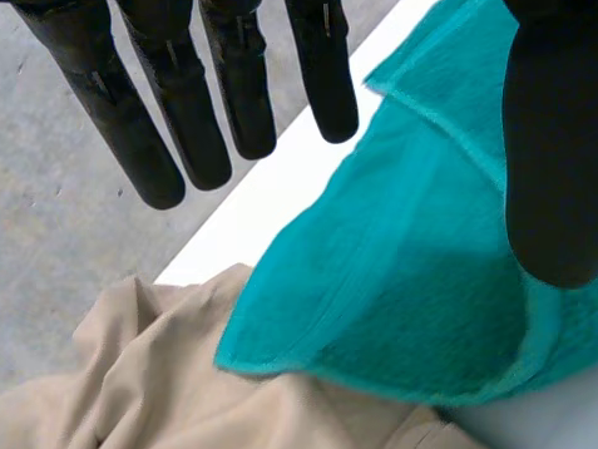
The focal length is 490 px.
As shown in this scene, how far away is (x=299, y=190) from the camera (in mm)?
530

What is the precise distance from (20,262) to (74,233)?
0.067 m

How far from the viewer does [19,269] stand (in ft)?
1.899

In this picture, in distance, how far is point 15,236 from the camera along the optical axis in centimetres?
57.3

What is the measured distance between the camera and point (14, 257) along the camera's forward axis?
0.575 metres

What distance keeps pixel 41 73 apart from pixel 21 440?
0.404 metres

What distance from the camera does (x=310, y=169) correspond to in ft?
1.789

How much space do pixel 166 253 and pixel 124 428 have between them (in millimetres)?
371

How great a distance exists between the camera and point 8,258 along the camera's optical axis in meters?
0.573

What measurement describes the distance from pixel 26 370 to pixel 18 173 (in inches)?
9.29

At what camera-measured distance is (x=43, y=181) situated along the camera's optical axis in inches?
22.63

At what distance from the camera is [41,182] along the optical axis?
575 millimetres

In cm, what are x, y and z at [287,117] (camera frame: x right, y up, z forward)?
(-1.5, 14.6, 68.5)

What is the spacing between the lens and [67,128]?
0.577 meters

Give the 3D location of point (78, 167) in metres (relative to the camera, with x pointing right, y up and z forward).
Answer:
(-0.257, 0.066, 0.587)

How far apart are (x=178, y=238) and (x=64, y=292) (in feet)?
0.490

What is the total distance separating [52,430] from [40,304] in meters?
0.313

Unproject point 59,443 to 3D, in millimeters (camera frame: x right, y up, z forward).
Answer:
(-151, -138, 307)
